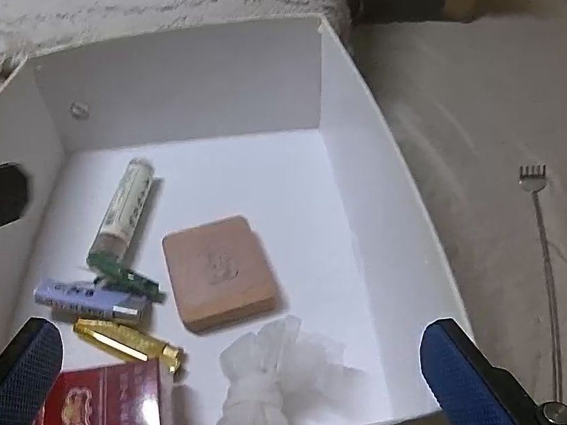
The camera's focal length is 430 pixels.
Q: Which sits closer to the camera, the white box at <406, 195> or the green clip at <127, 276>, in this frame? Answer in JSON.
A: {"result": "white box"}
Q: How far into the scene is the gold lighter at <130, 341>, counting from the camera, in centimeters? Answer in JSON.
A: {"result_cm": 24.7}
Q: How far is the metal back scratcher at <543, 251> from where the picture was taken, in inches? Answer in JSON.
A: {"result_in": 11.4}
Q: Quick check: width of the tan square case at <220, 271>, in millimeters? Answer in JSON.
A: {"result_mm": 65}
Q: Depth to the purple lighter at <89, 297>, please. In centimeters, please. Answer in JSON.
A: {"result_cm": 26.1}
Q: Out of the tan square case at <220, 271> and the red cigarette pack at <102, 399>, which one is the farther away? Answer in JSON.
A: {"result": "tan square case"}
